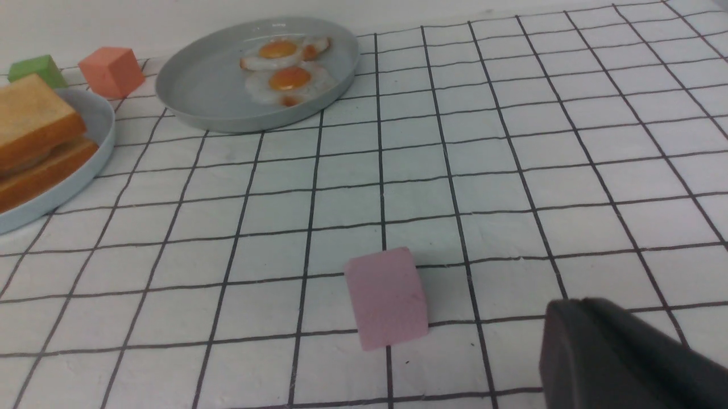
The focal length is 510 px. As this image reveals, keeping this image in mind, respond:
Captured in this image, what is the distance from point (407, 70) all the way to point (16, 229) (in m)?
0.335

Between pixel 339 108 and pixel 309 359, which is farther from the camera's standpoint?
pixel 339 108

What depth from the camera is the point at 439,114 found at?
414mm

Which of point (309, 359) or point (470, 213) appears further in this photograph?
point (470, 213)

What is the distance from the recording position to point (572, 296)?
0.273 meters

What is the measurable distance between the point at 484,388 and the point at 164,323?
7.04 inches

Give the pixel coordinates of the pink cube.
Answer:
(387, 297)

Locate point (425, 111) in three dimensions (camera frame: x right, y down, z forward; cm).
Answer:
(4.1, -8.4, 41.9)

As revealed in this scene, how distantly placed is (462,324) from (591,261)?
0.083 meters

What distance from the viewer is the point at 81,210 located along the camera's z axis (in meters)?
0.376

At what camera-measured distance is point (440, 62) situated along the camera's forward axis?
0.476 m

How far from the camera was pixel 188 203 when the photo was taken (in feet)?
1.213

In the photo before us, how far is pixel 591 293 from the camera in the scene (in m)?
0.273

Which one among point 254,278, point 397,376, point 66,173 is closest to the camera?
point 397,376

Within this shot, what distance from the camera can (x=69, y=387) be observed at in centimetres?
26.9

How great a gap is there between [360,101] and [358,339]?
0.239 m

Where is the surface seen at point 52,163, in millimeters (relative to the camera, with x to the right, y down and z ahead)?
(-242, -38, 389)

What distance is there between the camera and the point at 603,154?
13.90 inches
